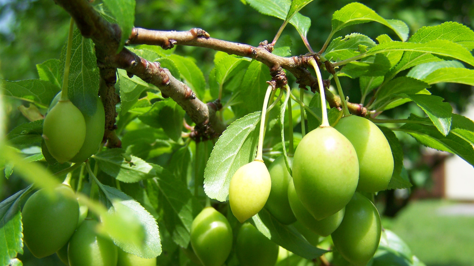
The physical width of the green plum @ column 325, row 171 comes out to 2 centimeters.
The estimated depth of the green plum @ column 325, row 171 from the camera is 19 centimeters.
